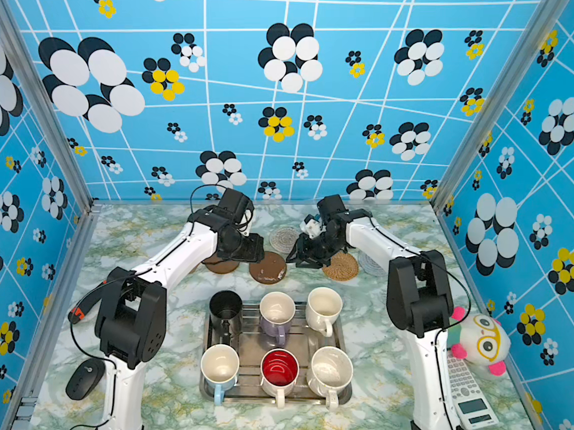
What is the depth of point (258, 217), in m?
1.19
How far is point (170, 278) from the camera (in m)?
0.57
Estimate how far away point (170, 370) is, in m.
0.88
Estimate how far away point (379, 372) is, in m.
0.88
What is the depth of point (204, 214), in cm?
71.9
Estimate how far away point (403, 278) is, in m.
0.61
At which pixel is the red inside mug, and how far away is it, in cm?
(280, 366), 86.4 cm
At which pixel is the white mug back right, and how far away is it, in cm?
(325, 299), 90.7 cm
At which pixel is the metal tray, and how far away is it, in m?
(280, 353), 0.824 m
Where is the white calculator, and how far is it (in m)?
(463, 383), 0.841 m
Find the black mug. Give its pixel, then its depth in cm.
(225, 308), 94.8 cm
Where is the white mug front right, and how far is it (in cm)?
(331, 370), 86.6 cm
